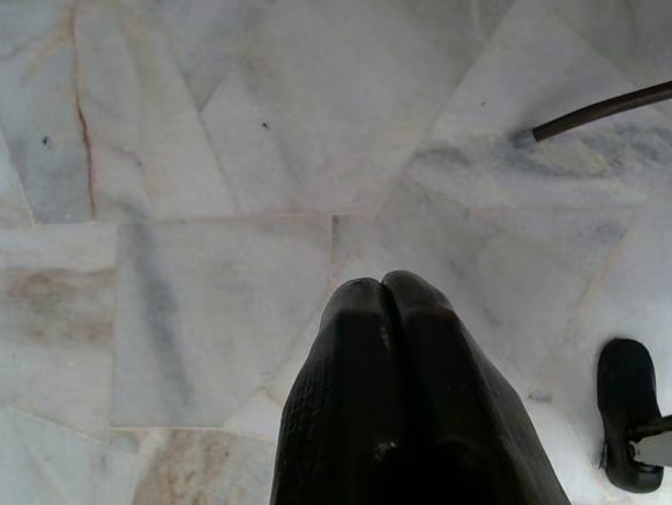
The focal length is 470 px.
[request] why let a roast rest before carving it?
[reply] Resting helps the meat hold on to its juices when it's cut.
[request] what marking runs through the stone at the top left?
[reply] a thin reddish-brown vein
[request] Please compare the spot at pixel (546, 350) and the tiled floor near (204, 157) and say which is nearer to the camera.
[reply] spot at pixel (546, 350)
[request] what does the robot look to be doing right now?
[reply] hovering with closed gripper, nothing held
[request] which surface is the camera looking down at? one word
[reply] floor
